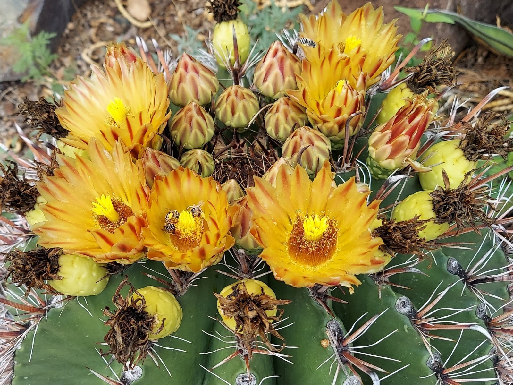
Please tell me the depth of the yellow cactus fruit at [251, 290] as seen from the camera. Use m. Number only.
0.276
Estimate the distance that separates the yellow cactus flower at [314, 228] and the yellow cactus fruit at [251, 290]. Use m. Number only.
0.041
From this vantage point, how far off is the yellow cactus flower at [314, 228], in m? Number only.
0.285
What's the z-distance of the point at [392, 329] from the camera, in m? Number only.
0.301
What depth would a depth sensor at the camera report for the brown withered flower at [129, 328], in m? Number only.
0.262
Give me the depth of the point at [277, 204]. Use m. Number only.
0.283
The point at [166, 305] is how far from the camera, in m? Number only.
0.277
